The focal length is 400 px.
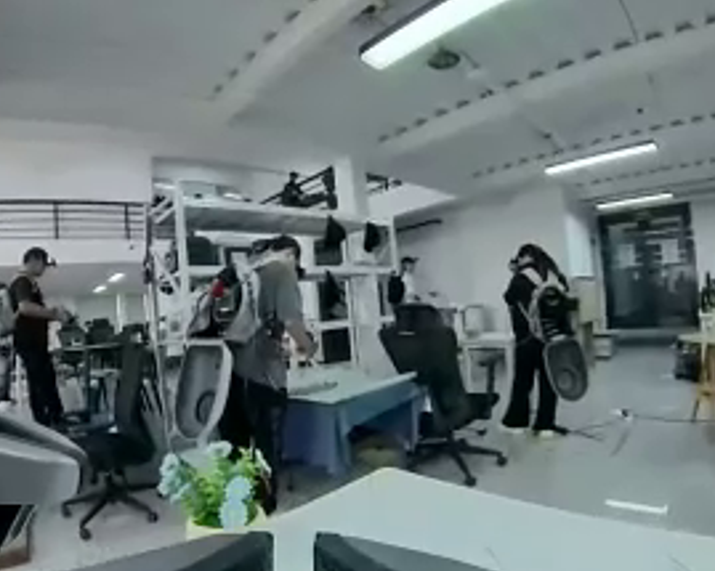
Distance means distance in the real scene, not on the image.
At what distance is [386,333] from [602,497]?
1.542 meters

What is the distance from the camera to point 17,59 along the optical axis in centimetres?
192.3

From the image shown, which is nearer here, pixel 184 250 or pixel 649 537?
pixel 649 537

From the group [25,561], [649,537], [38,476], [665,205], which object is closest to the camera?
[38,476]

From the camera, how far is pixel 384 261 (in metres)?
3.734

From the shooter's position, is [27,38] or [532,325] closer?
[27,38]

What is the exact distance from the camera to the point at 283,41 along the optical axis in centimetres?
239.4

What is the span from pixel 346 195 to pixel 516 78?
1.928 m

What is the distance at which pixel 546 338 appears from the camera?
291.4 cm

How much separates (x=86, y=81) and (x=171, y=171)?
21.317 feet

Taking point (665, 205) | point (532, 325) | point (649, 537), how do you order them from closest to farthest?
point (649, 537), point (532, 325), point (665, 205)

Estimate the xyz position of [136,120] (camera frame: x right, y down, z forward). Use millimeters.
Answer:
(-1647, -1316, 2753)

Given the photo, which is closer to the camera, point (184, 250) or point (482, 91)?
point (184, 250)

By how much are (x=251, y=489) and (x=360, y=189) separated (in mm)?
3949

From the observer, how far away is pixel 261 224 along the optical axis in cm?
302.2

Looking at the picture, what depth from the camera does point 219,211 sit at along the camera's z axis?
257.3 centimetres

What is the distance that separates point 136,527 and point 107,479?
0.394 m

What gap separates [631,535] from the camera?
0.474 meters

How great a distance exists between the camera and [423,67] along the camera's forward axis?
3.091m

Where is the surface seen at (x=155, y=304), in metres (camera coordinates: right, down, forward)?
(-1.361, 0.103, 2.513)

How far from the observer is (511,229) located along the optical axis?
557.9cm

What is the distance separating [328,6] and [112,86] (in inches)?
66.17

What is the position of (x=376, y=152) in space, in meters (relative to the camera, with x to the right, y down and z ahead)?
(0.218, -1.458, 4.408)
